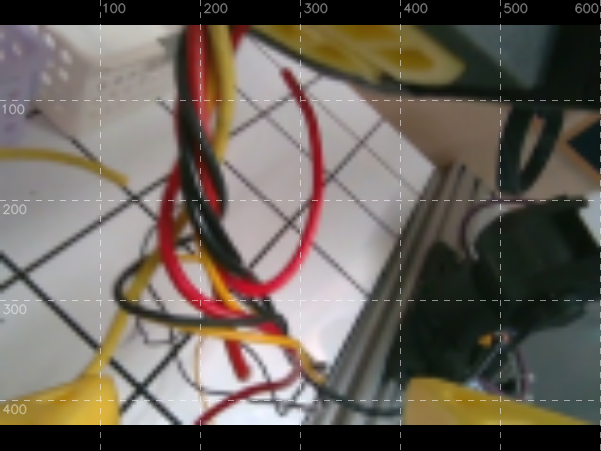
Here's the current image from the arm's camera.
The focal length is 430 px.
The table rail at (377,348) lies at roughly 357 mm from the camera.
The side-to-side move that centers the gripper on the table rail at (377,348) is 100 mm right.
